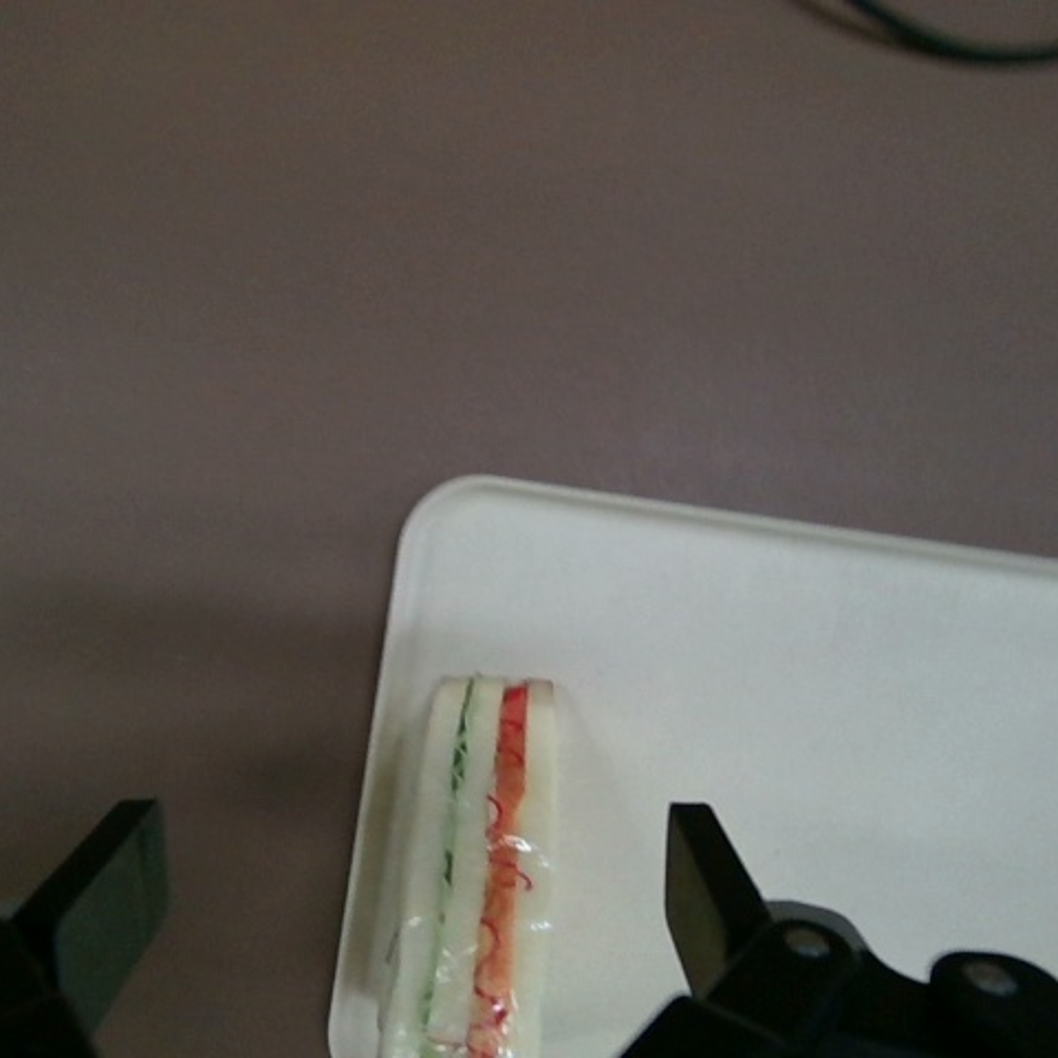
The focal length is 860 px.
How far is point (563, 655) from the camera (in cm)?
35.7
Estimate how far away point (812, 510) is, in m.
0.356
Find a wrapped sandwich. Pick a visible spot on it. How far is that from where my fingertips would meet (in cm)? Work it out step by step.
Where the fingertips would meet: at (423, 814), depth ≈ 16.3 cm
Wrapped sandwich: at (477, 869), depth ≈ 30.0 cm
Forward = object depth - fingertip depth = 30.0 - 16.3 = 13.7 cm
Right of the fingertips ≈ 0.9 cm
Down from the fingertips ≈ 6.3 cm
Total distance = √(forward² + right² + down²) = √(13.7² + 0.9² + 6.3²) = 15.1 cm
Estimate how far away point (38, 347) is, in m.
0.364
